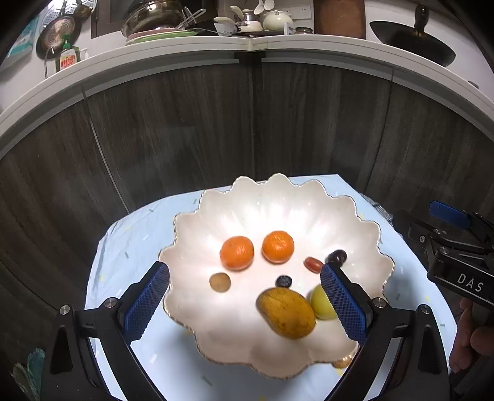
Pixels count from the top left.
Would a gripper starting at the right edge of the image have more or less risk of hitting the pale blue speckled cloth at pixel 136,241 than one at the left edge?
less
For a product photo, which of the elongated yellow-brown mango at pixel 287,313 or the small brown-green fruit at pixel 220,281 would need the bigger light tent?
the elongated yellow-brown mango
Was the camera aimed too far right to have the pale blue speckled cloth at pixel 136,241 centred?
yes
